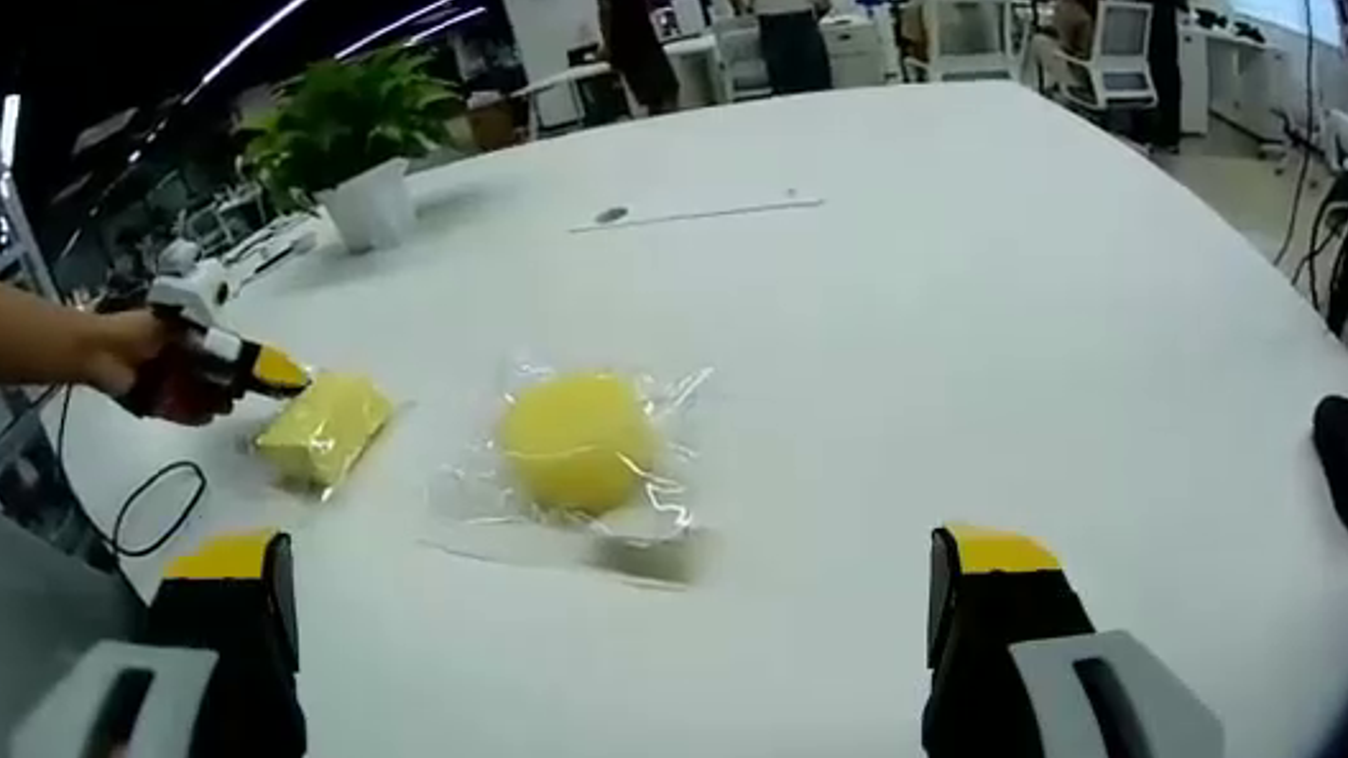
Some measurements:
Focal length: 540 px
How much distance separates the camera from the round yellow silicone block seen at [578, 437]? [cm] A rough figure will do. 26 cm, roughly.
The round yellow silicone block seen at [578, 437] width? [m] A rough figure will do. My estimate is 0.08 m.
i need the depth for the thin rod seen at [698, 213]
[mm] Around 568 mm.
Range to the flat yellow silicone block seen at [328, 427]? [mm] Its depth is about 343 mm.
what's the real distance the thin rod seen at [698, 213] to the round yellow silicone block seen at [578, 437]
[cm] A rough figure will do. 37 cm or so.
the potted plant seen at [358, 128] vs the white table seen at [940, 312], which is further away the potted plant
